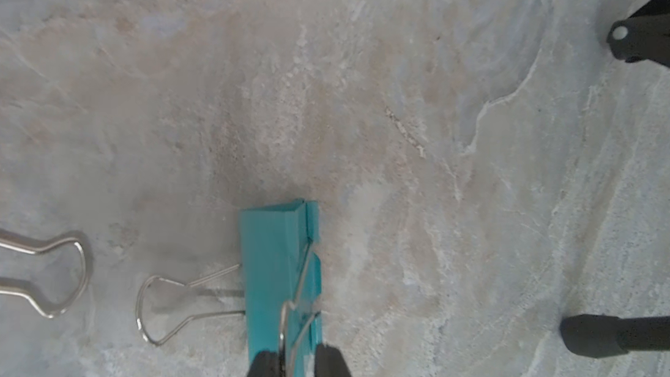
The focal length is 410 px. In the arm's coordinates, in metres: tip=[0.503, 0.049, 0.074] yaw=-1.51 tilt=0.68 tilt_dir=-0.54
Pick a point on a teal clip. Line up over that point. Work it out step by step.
Teal clip: at (278, 270)
Going straight down, the gripper lands at: (245, 311)
Error right in the image ≈ 0.009 m
Error up in the image ≈ 0.013 m
Image right, in the arm's axes = (cos(yaw), sin(yaw)) = (cos(-1.51), sin(-1.51)) = (0.061, -0.998)
Image up, in the arm's axes = (-sin(yaw), cos(yaw)) = (0.998, 0.061)
Move = error right × image right + error up × image up = 0.009 × (0.061, -0.998) + 0.013 × (0.998, 0.061) = (0.014, -0.008) m
Target = tip + move = (0.503, 0.049) + (0.014, -0.008) = (0.517, 0.041) m
Length of the move = √(0.014² + (-0.008)²) = 0.016 m
Lined up before the move (within 0.02 m)? 0.016 < 0.02, so yes
